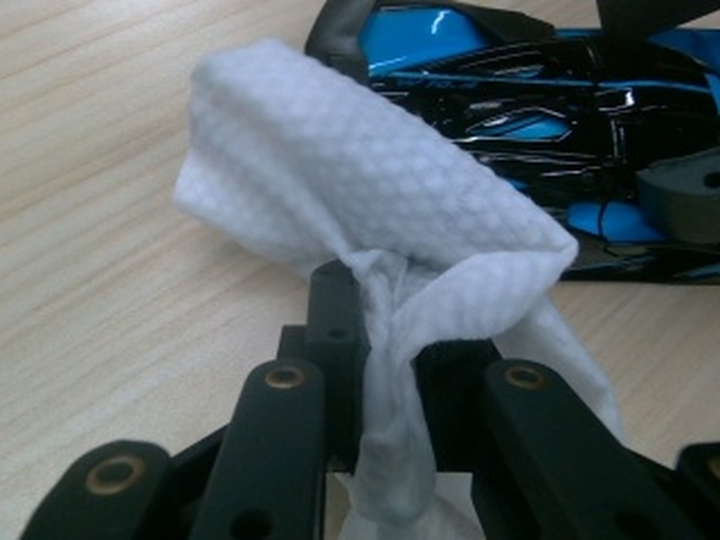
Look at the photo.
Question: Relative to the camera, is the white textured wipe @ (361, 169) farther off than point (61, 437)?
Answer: no

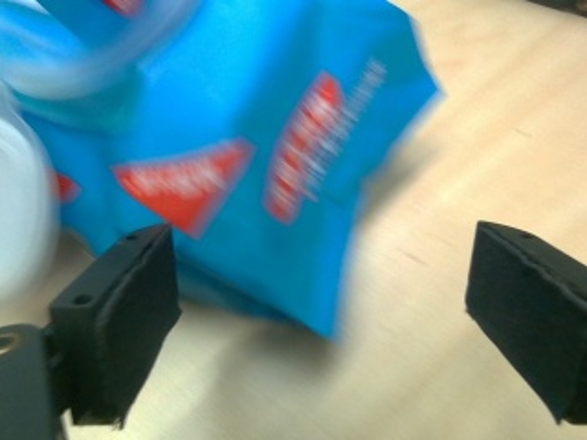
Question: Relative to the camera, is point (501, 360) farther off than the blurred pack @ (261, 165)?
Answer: yes

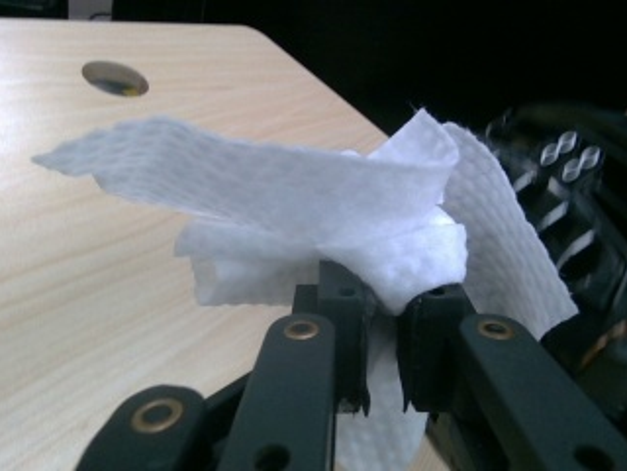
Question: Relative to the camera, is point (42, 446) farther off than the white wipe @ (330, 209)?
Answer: yes

